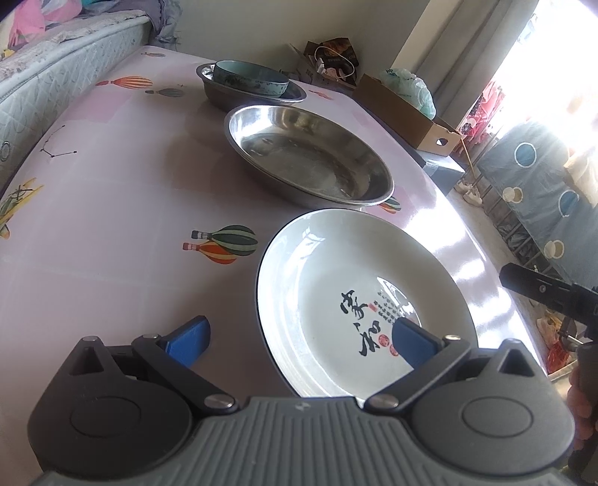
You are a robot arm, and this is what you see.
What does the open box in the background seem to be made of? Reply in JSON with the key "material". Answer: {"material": "cardboard"}
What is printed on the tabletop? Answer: It has colorful striped hot-air balloons printed on it.
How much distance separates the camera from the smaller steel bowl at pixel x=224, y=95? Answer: It's 0.309 metres away.
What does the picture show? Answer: A black gripper with blue pads reaches toward a white dish on a pale pink table, with metal bowls behind it and a bed and boxes nearby.
